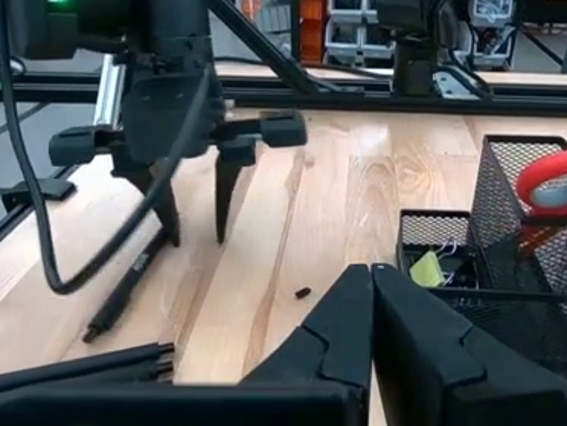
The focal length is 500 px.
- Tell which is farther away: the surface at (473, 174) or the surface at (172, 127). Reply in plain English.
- It would be the surface at (473, 174).
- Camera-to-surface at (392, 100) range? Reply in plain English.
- About 24 inches.
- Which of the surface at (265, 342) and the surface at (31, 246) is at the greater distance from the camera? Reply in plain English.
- The surface at (31, 246) is more distant.
